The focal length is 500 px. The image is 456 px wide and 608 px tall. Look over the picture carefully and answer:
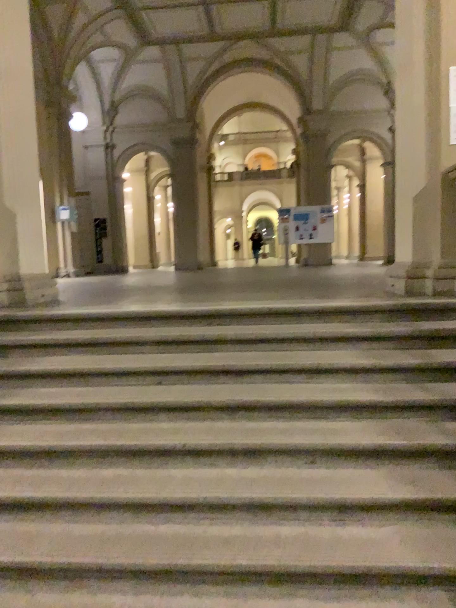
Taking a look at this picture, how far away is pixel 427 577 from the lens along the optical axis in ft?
7.05

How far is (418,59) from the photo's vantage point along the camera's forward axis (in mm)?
4203

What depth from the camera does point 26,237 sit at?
4777 millimetres

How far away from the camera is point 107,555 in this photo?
225 cm

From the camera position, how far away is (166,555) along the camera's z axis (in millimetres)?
2232

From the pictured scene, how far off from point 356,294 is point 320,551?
7.49 feet

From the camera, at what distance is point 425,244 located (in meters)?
4.32

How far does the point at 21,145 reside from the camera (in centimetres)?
469

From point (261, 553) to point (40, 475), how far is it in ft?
3.81

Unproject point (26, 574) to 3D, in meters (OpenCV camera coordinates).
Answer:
(-1.00, 1.39, 2.52)

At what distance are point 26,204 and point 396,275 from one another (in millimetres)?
3429

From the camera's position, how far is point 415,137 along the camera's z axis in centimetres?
427

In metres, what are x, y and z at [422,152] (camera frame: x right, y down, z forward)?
(1.65, -1.22, 4.24)

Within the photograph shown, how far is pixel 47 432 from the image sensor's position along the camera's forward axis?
111 inches

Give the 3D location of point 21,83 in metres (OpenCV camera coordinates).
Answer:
(-1.93, -2.01, 4.73)
